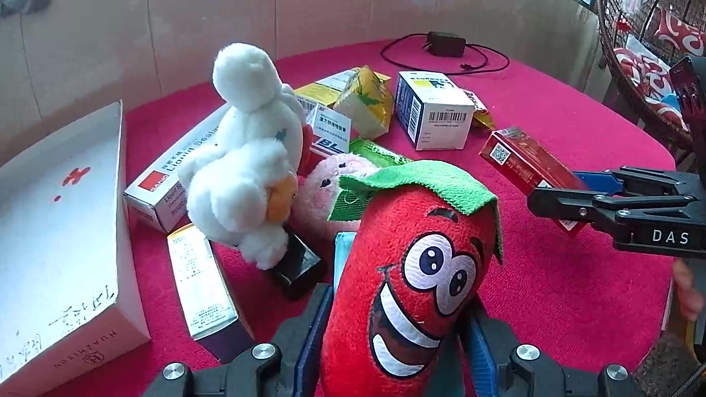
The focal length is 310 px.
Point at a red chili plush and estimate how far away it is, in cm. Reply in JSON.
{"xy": [406, 292], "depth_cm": 7.9}
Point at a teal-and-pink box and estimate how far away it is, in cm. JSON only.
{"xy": [443, 379], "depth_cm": 10.1}
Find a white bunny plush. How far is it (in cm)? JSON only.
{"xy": [245, 155], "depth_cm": 13.0}
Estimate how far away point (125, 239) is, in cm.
14.3
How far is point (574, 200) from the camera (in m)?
0.163
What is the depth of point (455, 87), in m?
0.283
